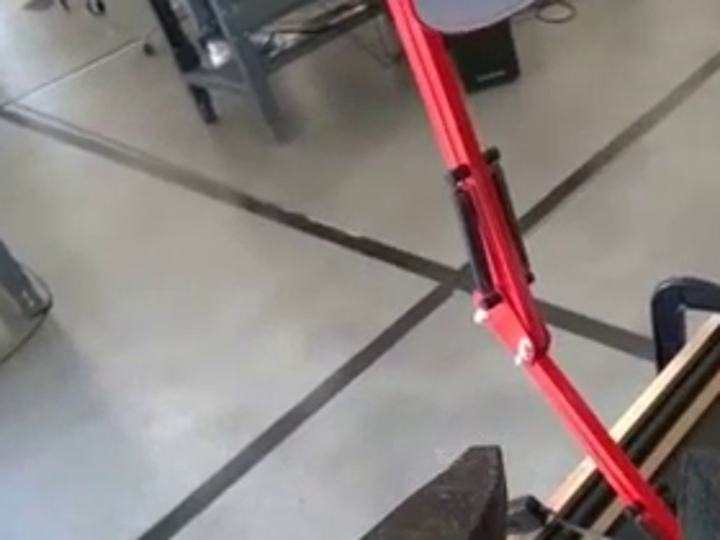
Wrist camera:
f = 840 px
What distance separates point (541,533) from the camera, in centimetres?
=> 59.8 centimetres.
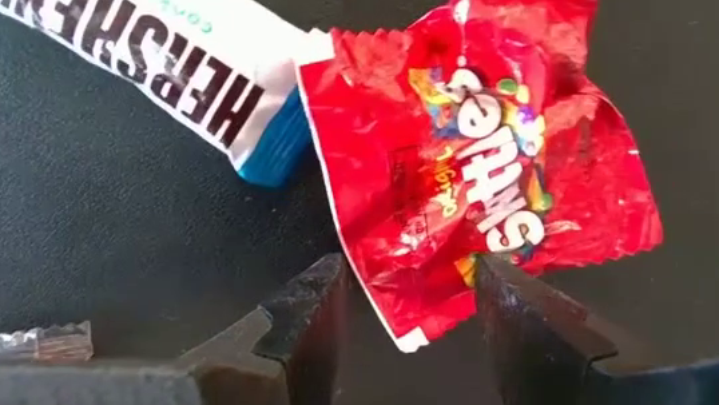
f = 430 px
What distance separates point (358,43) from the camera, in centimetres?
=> 8.6 centimetres.
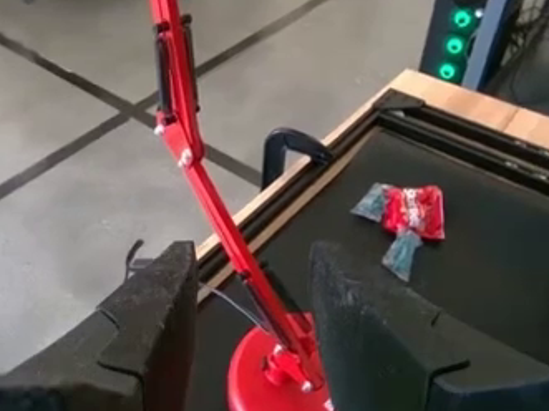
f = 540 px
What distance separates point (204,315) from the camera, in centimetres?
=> 58.2 centimetres.
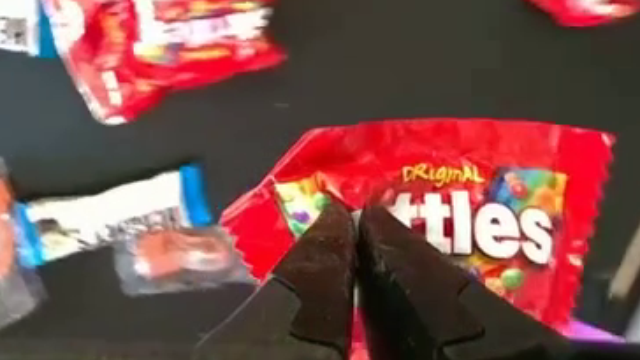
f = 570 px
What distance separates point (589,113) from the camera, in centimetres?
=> 33.3 centimetres.
